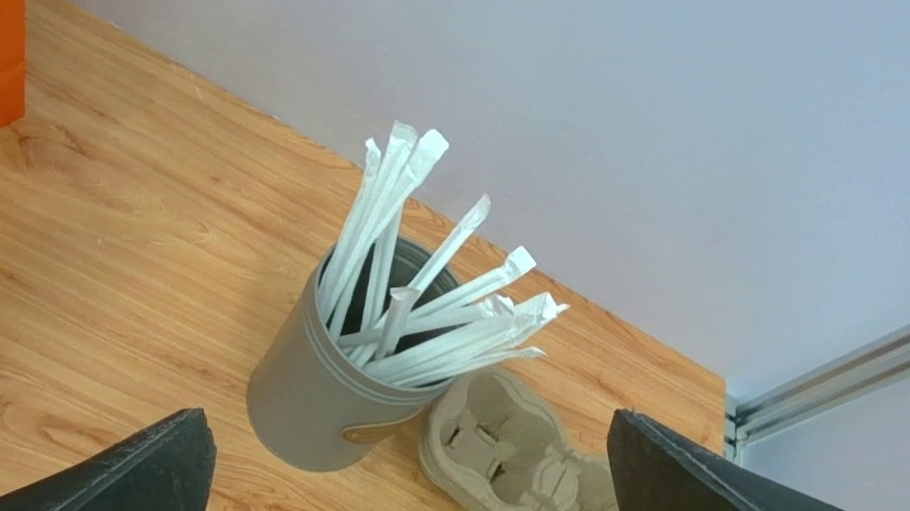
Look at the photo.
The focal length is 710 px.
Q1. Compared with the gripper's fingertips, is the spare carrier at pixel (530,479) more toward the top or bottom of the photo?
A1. The spare carrier at pixel (530,479) is nearer the bottom of the photo than the gripper's fingertips.

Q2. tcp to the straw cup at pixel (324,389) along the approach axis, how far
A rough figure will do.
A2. The straw cup at pixel (324,389): 16 cm.

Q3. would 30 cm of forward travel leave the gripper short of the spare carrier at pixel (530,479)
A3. no

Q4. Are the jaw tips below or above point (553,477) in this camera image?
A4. The jaw tips appear above point (553,477) in the camera image.

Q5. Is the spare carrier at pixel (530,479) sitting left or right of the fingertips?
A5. Should be right.

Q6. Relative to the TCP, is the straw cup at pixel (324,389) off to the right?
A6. no

